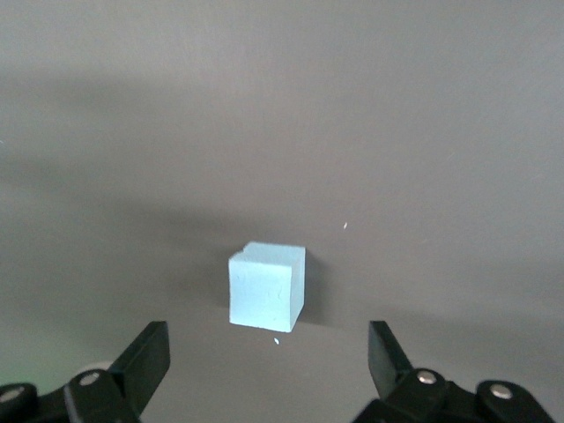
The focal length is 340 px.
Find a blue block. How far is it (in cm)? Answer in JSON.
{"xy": [267, 272], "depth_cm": 29.9}
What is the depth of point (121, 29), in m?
0.347
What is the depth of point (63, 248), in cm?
41.9
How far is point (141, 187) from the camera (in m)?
0.377
